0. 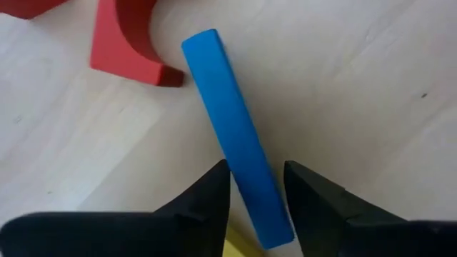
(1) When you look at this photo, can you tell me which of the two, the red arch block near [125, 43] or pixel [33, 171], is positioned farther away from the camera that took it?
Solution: pixel [33, 171]
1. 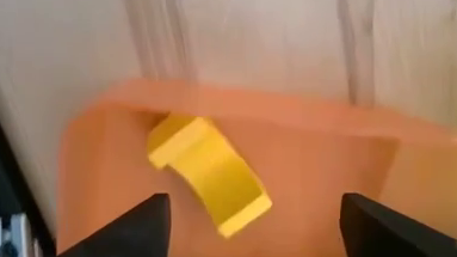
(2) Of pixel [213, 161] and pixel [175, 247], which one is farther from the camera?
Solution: pixel [175, 247]
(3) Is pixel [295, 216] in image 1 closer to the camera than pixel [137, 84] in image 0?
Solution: no
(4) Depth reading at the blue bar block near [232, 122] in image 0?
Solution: roughly 3.5 inches
